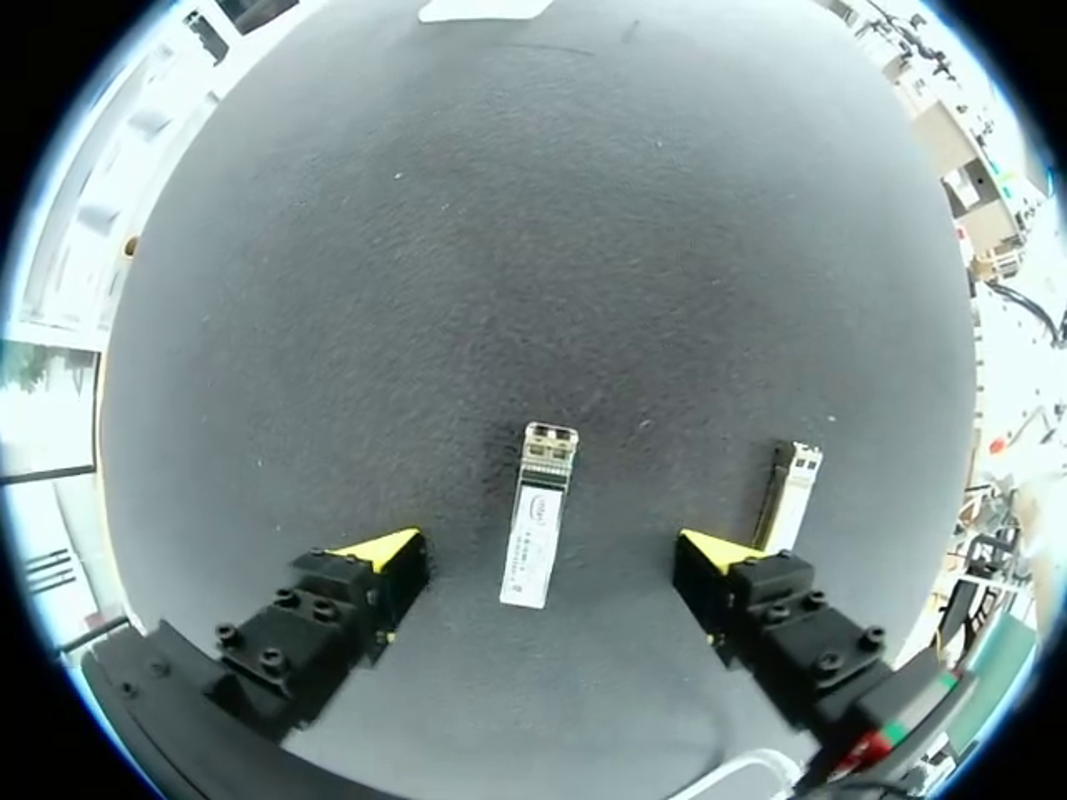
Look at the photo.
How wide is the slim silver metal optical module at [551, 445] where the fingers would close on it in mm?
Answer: 12 mm
